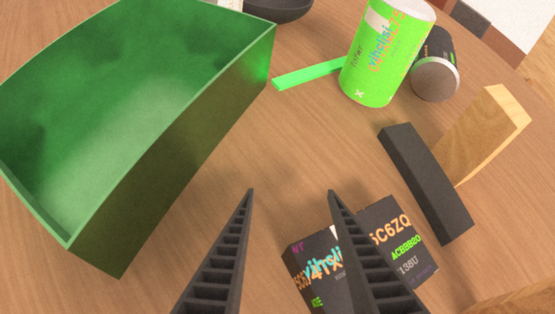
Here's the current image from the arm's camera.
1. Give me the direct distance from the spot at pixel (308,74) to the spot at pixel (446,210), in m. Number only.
0.200
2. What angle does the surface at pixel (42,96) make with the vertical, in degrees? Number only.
0
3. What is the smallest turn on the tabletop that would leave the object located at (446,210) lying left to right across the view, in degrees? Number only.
69
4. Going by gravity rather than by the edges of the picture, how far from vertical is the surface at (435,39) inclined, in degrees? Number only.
67
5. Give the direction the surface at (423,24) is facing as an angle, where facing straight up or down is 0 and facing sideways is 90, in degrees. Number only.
90
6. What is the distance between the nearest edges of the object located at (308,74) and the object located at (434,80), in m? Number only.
0.058
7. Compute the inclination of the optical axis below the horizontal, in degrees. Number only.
54
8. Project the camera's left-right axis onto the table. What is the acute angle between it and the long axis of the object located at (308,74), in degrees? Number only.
36
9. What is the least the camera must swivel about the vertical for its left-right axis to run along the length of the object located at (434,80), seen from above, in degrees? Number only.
65
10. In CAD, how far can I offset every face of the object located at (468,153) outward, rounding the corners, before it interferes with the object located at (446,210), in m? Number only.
0.010
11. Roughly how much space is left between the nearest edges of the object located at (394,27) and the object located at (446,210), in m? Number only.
0.033
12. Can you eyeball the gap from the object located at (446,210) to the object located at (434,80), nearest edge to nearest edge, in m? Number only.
0.072
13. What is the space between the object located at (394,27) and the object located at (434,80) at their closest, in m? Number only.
0.026
